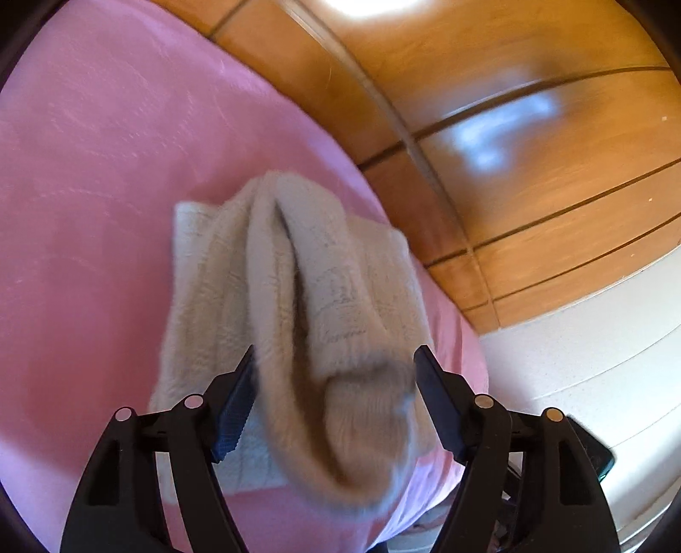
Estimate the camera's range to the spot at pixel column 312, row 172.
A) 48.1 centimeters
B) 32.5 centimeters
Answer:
B
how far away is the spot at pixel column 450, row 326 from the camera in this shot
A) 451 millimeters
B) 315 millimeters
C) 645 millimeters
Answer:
C
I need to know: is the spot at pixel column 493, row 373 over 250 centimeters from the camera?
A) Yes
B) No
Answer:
B
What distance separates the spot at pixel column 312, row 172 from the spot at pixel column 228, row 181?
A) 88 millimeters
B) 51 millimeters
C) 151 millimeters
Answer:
C
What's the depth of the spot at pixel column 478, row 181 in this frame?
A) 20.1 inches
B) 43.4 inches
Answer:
A
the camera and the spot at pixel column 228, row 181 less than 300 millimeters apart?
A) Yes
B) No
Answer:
A
